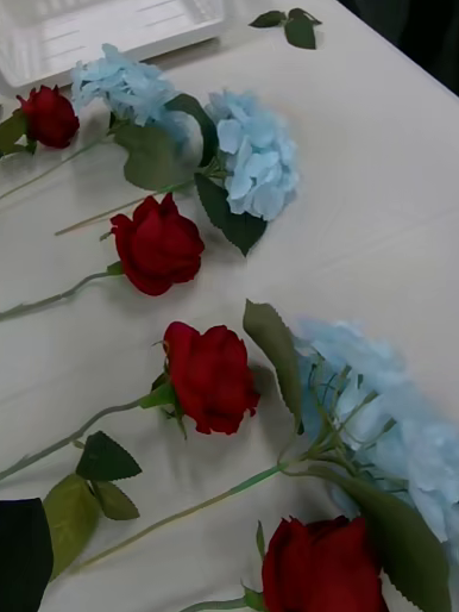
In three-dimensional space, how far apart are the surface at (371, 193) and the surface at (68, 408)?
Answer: 37.1 centimetres
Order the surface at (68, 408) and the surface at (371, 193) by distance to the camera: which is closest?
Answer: the surface at (68, 408)
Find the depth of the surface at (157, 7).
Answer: 78.7 centimetres
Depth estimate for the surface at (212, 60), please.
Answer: 68.6 centimetres
